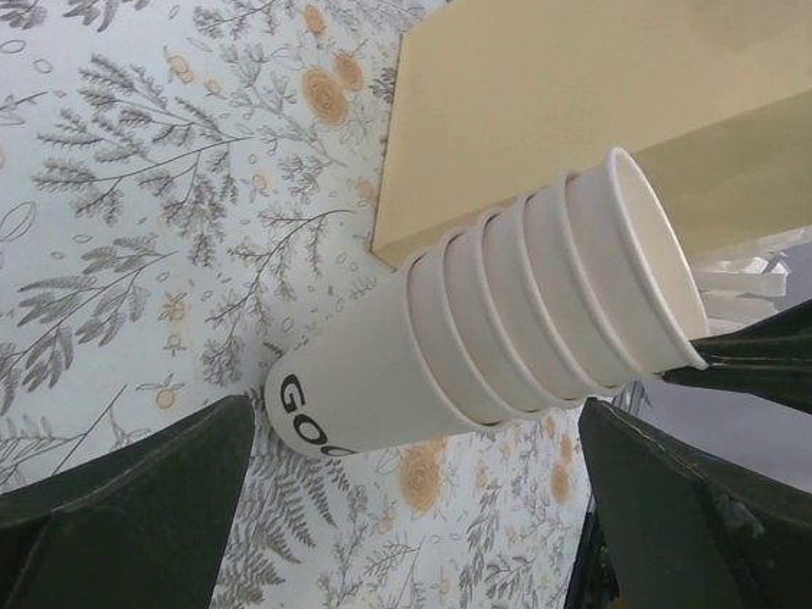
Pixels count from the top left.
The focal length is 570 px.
1. Could you estimate how far the paper bag at pixel (729, 91) is from the fingertips of the gripper, in centimetres?
22.2 cm.
